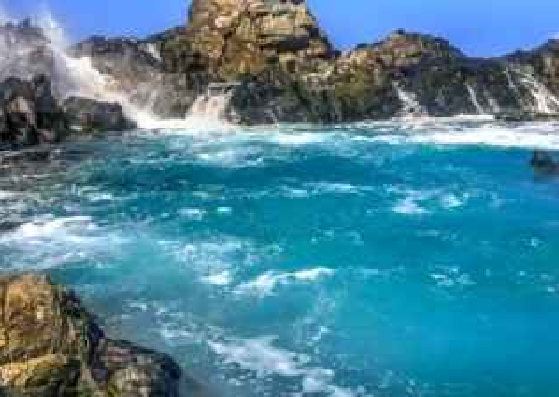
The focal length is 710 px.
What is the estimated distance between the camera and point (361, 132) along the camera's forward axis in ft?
151

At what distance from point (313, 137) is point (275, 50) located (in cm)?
1917

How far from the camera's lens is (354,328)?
570 inches

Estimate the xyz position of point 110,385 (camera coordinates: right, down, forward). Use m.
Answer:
(-2.38, 2.59, 10.56)

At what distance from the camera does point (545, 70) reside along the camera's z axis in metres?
55.7

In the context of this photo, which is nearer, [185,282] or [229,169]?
[185,282]

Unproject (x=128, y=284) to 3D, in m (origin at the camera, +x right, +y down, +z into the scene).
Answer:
(-3.52, 1.94, 17.07)

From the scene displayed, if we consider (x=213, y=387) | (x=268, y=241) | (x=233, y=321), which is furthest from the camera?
(x=268, y=241)

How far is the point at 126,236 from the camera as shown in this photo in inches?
842

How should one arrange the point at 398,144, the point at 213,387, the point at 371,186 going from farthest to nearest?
the point at 398,144, the point at 371,186, the point at 213,387

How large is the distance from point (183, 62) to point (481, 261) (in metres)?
45.4

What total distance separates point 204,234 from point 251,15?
43.8 metres

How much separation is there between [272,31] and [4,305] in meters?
52.9

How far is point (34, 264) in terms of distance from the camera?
727 inches

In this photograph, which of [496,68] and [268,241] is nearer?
[268,241]

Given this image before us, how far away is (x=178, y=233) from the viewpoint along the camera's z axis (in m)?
21.9

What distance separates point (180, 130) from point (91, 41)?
717 inches

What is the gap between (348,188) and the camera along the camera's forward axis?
28.6 m

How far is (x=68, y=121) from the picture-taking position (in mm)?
46109

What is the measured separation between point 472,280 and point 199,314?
6632 millimetres

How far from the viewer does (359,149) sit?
38.7 meters

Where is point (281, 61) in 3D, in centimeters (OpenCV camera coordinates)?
(15, -1212, 6136)

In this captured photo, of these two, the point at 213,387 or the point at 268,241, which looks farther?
the point at 268,241
